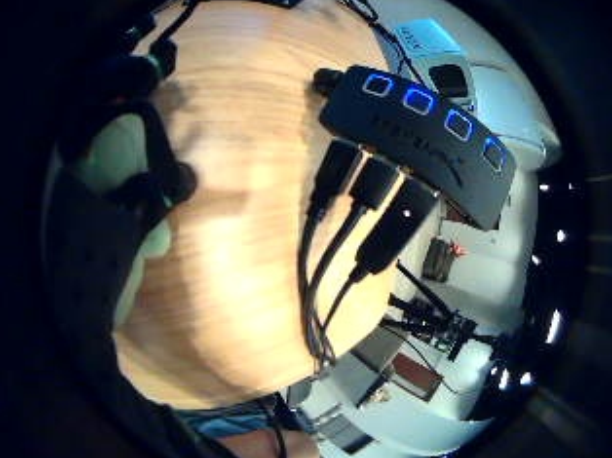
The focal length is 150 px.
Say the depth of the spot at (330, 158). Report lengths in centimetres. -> 6.2 centimeters.
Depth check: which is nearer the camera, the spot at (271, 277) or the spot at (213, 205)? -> The spot at (213, 205).
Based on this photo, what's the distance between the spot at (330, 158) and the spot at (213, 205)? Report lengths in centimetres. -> 5.9 centimeters.
